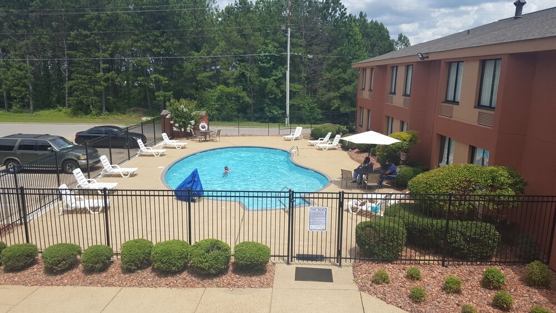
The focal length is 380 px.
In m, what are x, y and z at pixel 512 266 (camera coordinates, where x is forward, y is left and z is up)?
(9.59, -5.97, -2.78)

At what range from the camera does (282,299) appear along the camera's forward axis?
812 centimetres

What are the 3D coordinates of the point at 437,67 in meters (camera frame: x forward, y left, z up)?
(18.39, -7.77, 4.34)

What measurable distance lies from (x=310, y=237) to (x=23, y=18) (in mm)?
54884

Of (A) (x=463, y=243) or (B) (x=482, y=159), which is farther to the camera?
(B) (x=482, y=159)

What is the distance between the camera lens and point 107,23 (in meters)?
46.0

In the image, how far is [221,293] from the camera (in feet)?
27.4

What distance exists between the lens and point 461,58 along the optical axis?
1523 cm

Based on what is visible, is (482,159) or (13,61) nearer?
(482,159)

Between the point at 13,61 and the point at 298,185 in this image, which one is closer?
the point at 298,185

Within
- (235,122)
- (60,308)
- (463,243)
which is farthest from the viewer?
(235,122)

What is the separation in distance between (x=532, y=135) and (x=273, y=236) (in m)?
8.33

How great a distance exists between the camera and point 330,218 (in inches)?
486

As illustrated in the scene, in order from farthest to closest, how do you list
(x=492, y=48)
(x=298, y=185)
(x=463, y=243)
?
(x=298, y=185)
(x=492, y=48)
(x=463, y=243)

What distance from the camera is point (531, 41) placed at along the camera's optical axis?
33.9ft

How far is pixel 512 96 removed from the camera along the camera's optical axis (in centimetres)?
1173

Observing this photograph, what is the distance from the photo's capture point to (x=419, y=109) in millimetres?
19719

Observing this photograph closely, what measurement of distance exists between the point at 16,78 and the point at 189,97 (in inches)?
843

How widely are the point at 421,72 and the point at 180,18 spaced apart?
34.4 metres

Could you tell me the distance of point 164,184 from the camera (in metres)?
17.3

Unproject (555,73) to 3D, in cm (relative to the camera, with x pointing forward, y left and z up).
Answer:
(1036, -763, 229)

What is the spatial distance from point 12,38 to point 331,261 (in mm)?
56216

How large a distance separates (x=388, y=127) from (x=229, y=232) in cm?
1736
